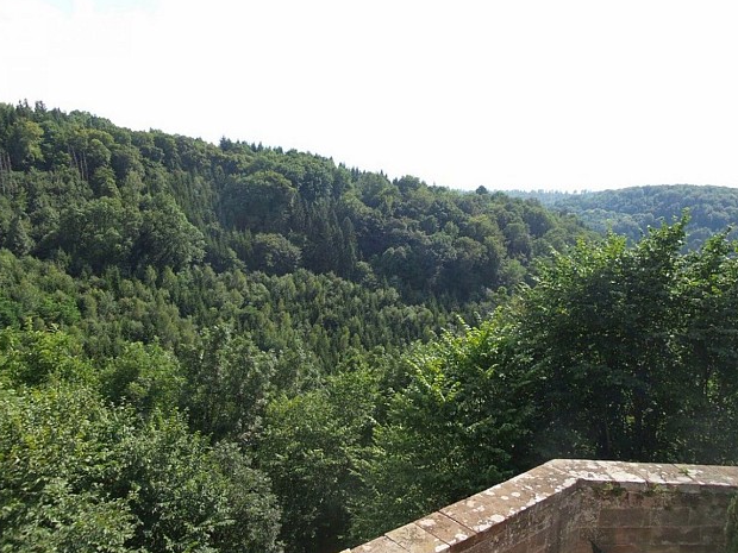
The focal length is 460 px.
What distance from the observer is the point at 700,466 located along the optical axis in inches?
202

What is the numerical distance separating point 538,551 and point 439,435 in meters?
5.58

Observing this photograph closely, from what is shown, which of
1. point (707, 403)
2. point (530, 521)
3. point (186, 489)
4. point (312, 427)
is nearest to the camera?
point (530, 521)

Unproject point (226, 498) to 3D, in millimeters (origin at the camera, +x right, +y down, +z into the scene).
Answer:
(-4058, 6342, 13035)

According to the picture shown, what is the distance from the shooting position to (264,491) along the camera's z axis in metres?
16.3

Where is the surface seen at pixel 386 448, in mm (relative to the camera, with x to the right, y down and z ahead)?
(460, 4679, 12463)

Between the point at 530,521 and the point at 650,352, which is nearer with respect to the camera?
the point at 530,521

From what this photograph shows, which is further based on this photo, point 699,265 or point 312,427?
point 312,427

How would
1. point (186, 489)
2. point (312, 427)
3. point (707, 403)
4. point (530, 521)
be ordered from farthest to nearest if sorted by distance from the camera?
point (312, 427), point (186, 489), point (707, 403), point (530, 521)

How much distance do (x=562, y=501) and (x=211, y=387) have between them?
71.7 feet

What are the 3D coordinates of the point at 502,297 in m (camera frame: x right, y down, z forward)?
(7.73, 1.25, 26.62)

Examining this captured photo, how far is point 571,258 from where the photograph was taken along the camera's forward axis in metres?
11.3

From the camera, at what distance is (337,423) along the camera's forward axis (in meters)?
21.6

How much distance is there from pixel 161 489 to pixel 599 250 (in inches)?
483

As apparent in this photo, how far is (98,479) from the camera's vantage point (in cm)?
1114

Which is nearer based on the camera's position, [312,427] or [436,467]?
[436,467]

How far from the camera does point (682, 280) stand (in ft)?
31.2

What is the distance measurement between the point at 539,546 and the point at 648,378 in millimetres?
6546

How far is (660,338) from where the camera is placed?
9298mm

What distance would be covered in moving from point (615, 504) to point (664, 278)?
6.50 meters

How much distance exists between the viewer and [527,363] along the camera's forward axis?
401 inches

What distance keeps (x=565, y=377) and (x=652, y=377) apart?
63.4 inches

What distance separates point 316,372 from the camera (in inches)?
1493
